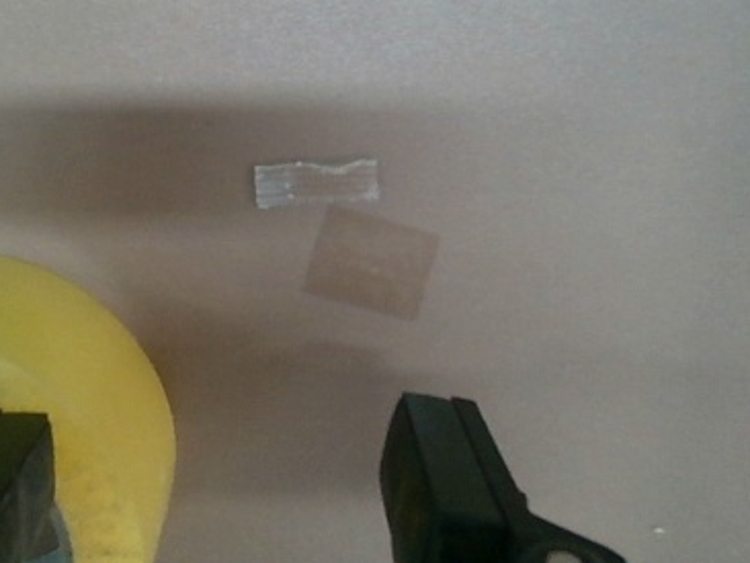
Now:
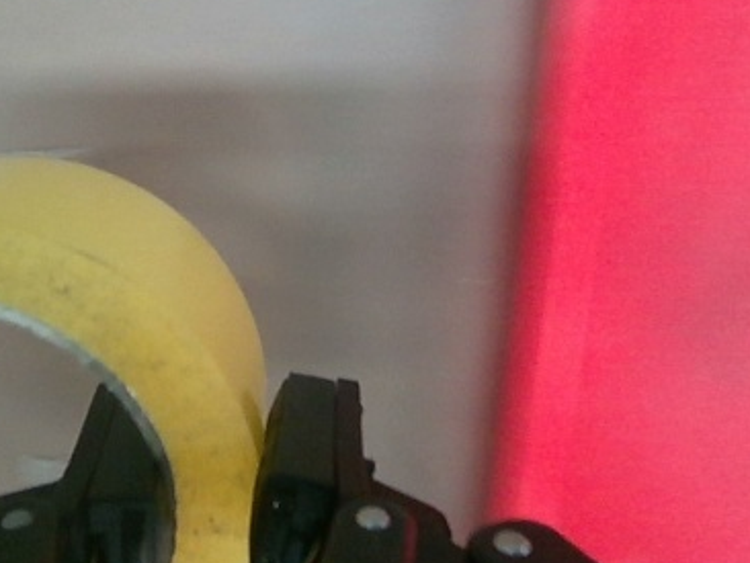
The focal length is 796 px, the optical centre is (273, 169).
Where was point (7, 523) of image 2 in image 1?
on the gripper
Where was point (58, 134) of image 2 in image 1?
[360, 134]
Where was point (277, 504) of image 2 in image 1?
on the gripper
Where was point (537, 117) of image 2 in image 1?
out of view
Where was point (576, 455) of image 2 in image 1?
out of view
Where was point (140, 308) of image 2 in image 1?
moved
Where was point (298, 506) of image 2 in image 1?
on the gripper
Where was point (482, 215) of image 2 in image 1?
out of view
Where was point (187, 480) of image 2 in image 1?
moved
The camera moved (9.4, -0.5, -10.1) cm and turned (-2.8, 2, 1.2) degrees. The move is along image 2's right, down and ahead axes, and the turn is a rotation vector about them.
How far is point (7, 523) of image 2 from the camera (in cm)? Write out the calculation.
Same point in image 1: it moves with the camera, so can't triangulate
Depth ≈ 10.6 cm
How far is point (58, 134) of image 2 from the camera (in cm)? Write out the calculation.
Same point in image 1: (360, 134)
Lens distortion: small
With the camera's turn undone = (360, 134) rotated by (2.8, -2, -1.2) degrees = (331, 94)
Parallax in x = 331 − 58 = 273 px
Pixels from centre = 331 − 273 = 58 px
Depth = (focal length × move right − pixels from centre × move ahead) / parallax = (796 × 9.4 − 58 × (-10.1)) / 273 = (7482.4 − (-585.8)) / 273 = 8068.2 / 273 = 29.6 cm
